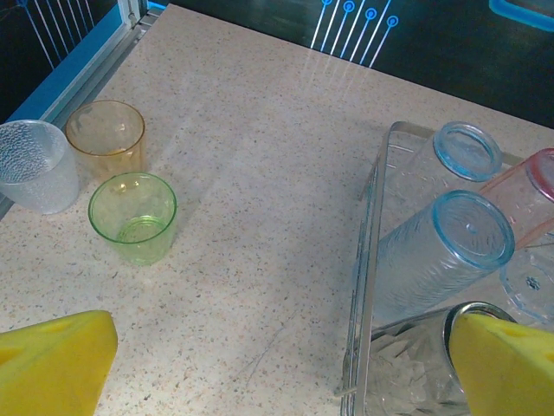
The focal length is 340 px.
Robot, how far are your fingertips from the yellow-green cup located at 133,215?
0.311 metres
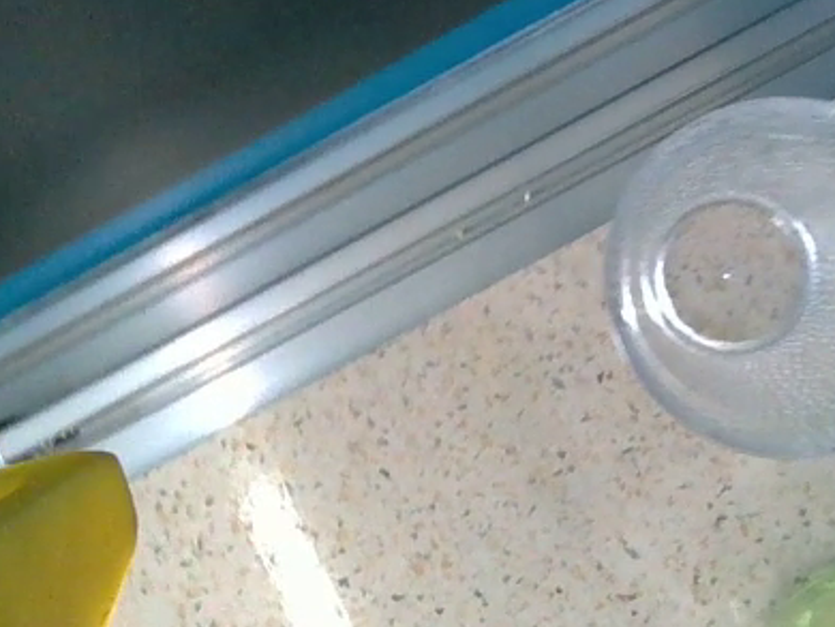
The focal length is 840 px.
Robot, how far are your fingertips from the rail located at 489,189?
0.175 metres
